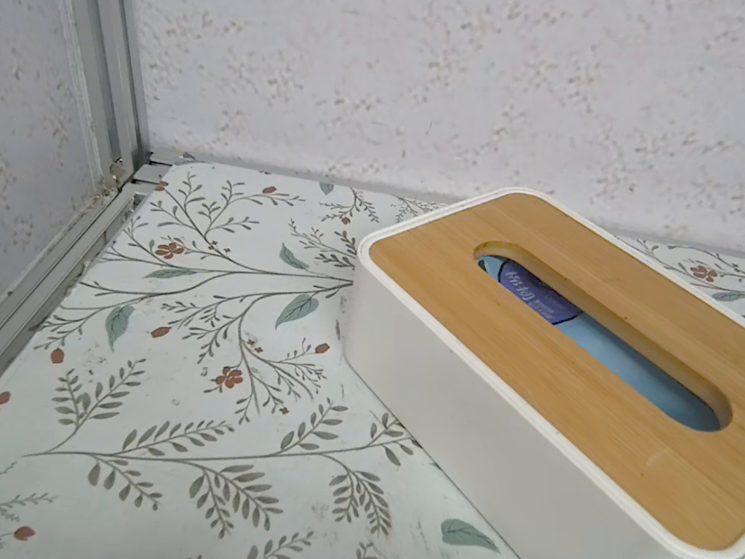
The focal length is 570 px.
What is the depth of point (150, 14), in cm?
38.7
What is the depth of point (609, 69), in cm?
35.5
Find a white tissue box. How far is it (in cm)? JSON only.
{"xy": [603, 384], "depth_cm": 19.9}
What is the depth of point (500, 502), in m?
0.216
